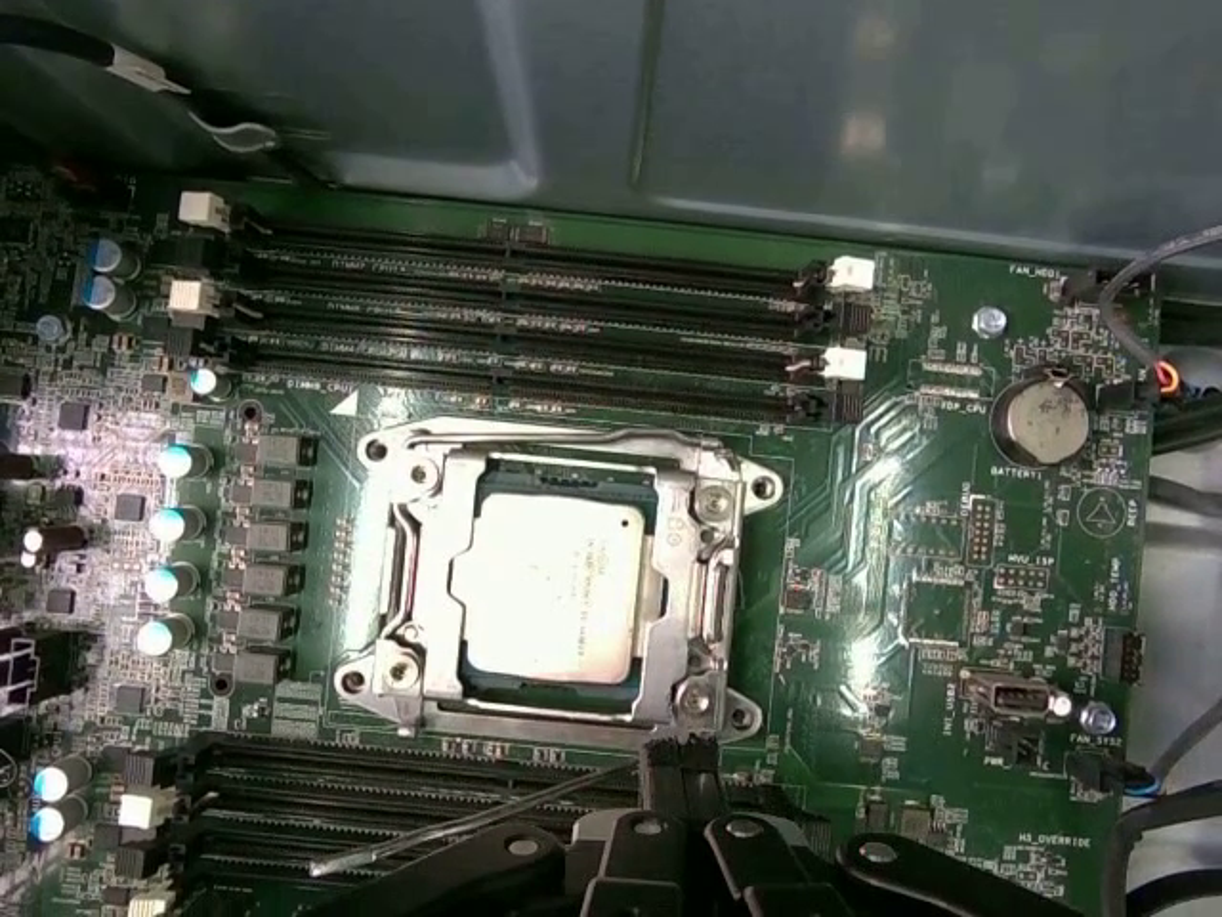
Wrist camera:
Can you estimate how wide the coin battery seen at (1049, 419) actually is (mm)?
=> about 23 mm
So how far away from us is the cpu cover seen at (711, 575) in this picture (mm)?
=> about 177 mm
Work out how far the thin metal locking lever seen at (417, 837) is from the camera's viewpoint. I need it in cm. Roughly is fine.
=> about 18 cm
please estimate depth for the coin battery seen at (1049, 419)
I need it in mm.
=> about 179 mm
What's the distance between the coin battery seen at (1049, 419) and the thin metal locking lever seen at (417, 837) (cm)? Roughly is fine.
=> about 18 cm
